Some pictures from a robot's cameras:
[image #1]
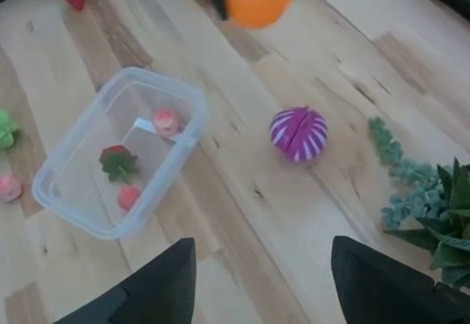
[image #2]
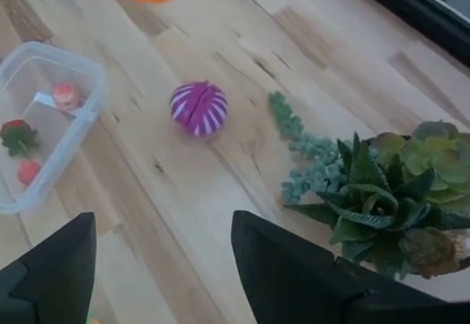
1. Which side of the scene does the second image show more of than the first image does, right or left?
right
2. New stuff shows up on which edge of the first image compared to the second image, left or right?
left
